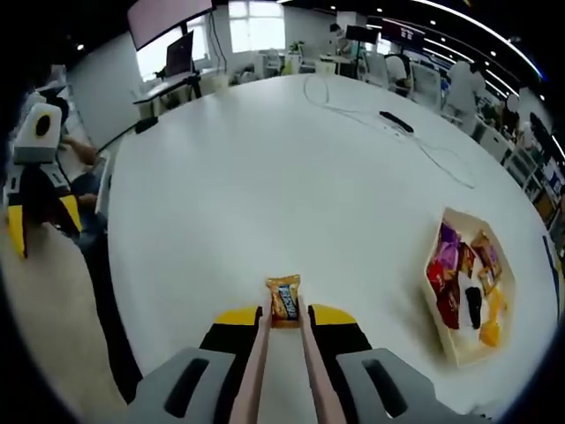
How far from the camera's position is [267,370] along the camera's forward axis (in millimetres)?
121

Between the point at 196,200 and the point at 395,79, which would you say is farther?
the point at 395,79

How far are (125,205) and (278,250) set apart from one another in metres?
0.290

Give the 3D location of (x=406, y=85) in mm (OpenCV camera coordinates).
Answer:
(1220, -1354, 1223)

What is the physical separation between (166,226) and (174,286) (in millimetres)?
88

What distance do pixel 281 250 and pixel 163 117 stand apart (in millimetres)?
690

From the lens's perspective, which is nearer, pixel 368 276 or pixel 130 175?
pixel 368 276

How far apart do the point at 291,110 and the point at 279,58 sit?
4232 millimetres

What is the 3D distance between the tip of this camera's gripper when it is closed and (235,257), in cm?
8.9

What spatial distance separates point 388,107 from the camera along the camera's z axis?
19.35 inches

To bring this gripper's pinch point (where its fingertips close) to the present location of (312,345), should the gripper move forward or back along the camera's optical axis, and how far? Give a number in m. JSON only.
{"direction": "back", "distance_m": 0.065}

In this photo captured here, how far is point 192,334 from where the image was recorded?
0.452 feet

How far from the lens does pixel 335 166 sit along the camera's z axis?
273 mm

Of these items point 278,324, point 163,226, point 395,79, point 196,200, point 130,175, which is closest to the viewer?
point 278,324

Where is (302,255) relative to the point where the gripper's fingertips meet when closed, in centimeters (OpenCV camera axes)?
(0.6, -1.8, 6.0)

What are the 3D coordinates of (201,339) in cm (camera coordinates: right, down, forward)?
(-7.9, 11.3, 13.5)

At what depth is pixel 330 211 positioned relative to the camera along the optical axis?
0.221 metres

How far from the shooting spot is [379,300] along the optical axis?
15.4 cm

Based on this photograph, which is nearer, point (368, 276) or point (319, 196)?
point (368, 276)

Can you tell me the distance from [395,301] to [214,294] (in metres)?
0.180

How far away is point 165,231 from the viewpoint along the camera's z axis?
209mm

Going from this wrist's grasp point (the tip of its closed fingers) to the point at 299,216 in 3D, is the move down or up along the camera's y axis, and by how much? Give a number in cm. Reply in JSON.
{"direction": "up", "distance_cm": 5.8}

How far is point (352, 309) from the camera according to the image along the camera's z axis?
0.152 meters

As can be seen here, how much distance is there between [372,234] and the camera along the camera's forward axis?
19.9cm

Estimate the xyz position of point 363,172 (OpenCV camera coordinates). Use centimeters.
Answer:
(11.9, -7.1, 26.5)

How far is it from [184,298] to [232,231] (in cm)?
9.3

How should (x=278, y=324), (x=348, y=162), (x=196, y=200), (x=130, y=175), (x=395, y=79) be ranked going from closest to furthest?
(x=278, y=324), (x=196, y=200), (x=348, y=162), (x=130, y=175), (x=395, y=79)
